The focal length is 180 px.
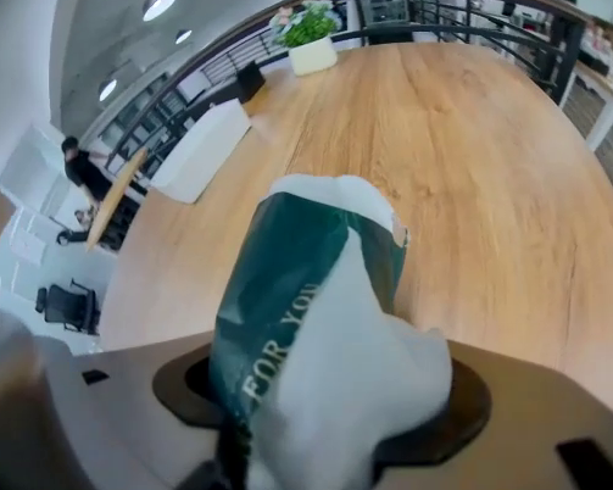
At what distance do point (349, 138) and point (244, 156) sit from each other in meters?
0.189

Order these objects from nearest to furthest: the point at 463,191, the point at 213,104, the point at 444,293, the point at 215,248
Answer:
the point at 444,293 < the point at 463,191 < the point at 215,248 < the point at 213,104

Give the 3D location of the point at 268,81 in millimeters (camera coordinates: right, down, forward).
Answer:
(-135, -542, 486)

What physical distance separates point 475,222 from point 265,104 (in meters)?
0.497

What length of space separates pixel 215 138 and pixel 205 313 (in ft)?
1.029

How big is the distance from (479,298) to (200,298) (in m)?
0.294

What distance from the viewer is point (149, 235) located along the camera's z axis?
0.362m

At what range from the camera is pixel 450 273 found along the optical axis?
0.408 ft

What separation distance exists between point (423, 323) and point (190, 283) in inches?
10.89

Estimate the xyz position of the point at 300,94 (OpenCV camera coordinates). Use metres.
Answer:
(-0.019, -0.338, 0.345)

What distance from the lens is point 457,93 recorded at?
0.629 feet

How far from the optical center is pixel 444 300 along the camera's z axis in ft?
0.392

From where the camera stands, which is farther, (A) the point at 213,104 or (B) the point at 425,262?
(A) the point at 213,104

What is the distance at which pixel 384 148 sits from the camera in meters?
0.198

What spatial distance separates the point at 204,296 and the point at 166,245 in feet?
0.566

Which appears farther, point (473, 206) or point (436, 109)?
point (436, 109)

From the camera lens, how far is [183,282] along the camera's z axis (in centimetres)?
24.3

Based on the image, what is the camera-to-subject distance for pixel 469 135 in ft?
0.523

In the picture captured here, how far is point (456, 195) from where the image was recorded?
144 mm

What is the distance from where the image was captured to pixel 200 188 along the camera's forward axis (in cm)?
31.1

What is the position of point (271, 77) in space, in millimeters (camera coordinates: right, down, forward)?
(-132, -575, 499)

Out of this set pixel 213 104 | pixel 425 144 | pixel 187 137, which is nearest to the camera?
pixel 425 144

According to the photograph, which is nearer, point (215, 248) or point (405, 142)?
point (405, 142)
